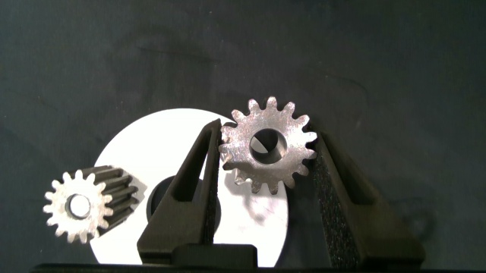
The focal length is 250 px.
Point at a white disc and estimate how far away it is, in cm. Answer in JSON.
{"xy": [147, 150], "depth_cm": 16.3}
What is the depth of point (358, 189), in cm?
8.6
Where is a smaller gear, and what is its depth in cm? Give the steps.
Position in the image: (92, 199)
Edges: (74, 177), (107, 229)
Span in the image = √((107 - 74)² + (229 - 177)²) = 62 px
Actual span ≈ 3.5 cm
Distance from the camera = focal length × actual span / span in the image = 250 × 3.5 / 62 = 14.1 cm
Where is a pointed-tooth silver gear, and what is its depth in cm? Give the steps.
Position in the image: (270, 171)
Edges: (266, 182), (269, 97)
Span in the image = √((269 - 266)² + (182 - 97)²) = 85 px
Actual span ≈ 3.6 cm
Distance from the camera = focal length × actual span / span in the image = 250 × 3.6 / 85 = 10.6 cm
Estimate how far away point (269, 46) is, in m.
0.17
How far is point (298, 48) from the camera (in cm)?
16.9
